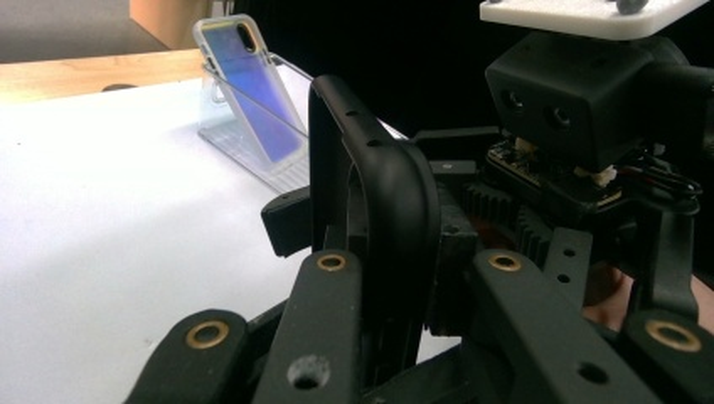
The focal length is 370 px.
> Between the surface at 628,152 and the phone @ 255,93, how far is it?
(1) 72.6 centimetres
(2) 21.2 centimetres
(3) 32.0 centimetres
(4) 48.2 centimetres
3
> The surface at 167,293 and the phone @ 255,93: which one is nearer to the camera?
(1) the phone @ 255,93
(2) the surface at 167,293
2
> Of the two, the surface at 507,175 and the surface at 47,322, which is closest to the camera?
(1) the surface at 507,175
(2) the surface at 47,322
1
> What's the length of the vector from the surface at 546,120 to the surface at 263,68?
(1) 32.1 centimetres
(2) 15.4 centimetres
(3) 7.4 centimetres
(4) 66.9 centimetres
1
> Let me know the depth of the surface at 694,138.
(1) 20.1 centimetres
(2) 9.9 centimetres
2
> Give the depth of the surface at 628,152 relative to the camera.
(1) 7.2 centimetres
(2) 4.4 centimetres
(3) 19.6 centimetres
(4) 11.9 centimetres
4
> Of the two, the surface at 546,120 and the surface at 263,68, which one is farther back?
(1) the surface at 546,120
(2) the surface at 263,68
2
